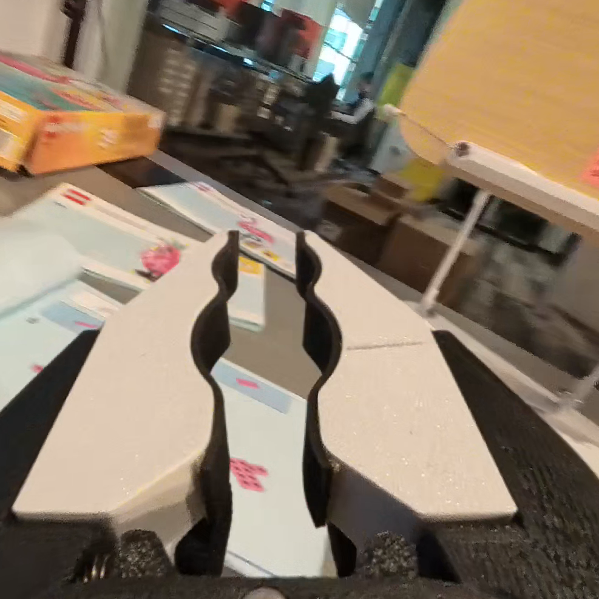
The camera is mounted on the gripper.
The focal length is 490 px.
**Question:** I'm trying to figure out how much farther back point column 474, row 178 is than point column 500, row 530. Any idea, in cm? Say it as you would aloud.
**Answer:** Thirty-three centimetres.

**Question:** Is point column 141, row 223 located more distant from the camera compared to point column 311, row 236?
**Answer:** Yes.

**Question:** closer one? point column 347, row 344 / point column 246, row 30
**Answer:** Point column 347, row 344.

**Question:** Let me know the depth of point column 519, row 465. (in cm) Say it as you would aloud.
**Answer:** Seven centimetres.

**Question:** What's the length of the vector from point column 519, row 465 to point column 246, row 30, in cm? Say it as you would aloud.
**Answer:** Four hundred sixty-nine centimetres.

